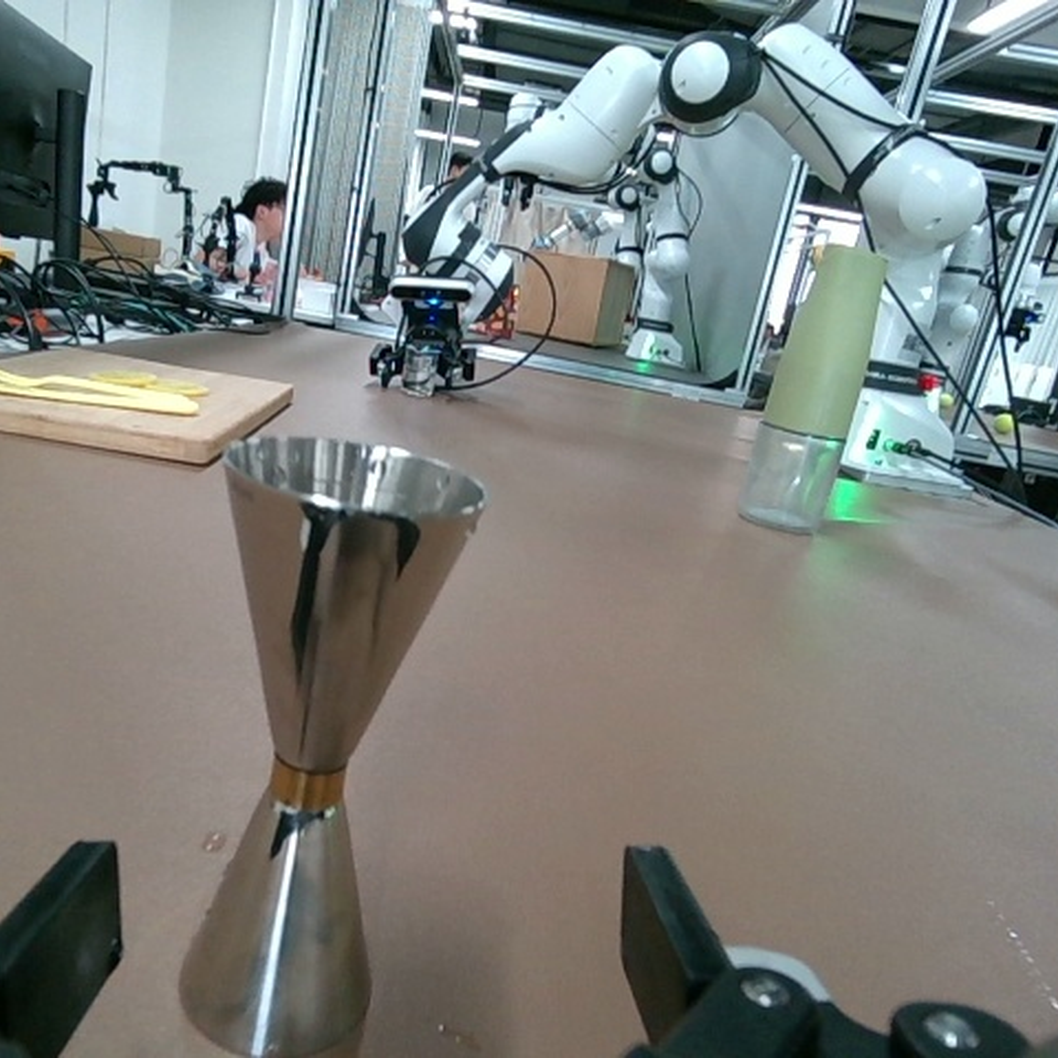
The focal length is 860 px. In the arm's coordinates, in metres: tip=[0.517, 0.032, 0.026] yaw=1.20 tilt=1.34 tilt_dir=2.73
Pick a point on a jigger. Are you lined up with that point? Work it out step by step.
Jigger: at (355, 530)
Going straight down, the gripper lands at: (374, 861)
Offset right in the picture ~ -0.012 m
Offset up in the picture ~ -0.009 m (measured in the arm's xy plane; from this camera angle, the point appears above the landing spot)
Picture right, in the arm's axes = (cos(yaw), sin(yaw)) = (cos(1.20), sin(1.20)) = (0.362, 0.932)
Picture up, in the arm's axes = (-sin(yaw), cos(yaw)) = (-0.932, 0.362)
Move = offset right * picture right + offset up * picture up = -0.012 * (0.362, 0.932) + (-0.009) * (-0.932, 0.362) = (0.004, -0.014) m
Goal = tip + move = (0.517, 0.032) + (0.004, -0.014) = (0.521, 0.018) m
Length of the move = sqrt(0.004**2 + (-0.014)**2) = 0.015 m
Lined up (within 0.02 m)? 0.015 < 0.02, so yes
